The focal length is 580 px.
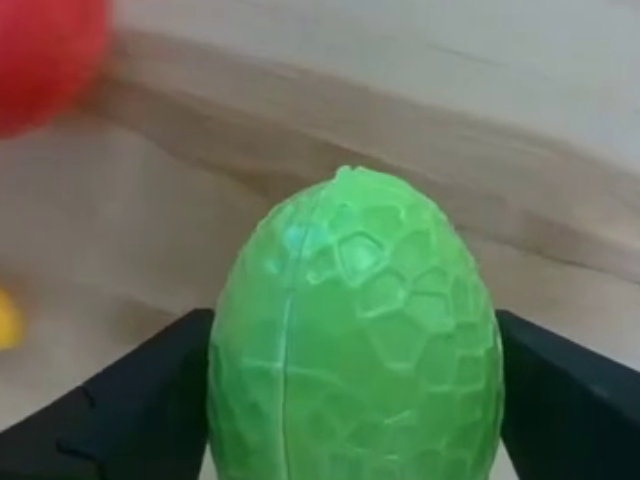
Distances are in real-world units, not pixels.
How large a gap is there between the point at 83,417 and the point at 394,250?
0.04 metres

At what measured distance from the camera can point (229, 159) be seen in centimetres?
11.9

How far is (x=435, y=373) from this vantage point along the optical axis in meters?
0.08

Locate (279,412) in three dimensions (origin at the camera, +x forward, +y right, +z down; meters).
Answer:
(0.078, -0.005, 0.023)

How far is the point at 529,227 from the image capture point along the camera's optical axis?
12.3cm

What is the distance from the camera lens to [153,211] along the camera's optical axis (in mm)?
121

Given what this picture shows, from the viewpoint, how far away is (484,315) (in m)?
0.09

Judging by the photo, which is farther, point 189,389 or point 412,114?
point 412,114

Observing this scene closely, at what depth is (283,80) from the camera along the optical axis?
0.382 feet

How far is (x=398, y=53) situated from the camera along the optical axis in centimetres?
11.6

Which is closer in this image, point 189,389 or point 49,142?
point 189,389

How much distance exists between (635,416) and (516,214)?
0.06m

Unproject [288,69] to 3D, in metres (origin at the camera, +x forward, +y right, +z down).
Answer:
(0.116, -0.006, -0.034)

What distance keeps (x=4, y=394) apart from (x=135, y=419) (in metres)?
0.08

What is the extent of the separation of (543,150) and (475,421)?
0.203ft

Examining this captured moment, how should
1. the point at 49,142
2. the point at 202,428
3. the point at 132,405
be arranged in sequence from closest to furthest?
the point at 132,405, the point at 202,428, the point at 49,142

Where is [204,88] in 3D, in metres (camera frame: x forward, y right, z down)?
(0.117, -0.023, -0.030)

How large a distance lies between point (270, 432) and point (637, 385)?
0.05 meters

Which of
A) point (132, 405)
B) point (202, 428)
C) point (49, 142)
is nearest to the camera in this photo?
point (132, 405)

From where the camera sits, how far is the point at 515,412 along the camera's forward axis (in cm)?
9.4

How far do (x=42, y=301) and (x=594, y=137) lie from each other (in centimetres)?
12.0

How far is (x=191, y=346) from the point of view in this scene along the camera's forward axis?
8.8cm

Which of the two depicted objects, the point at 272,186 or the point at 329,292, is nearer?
the point at 329,292
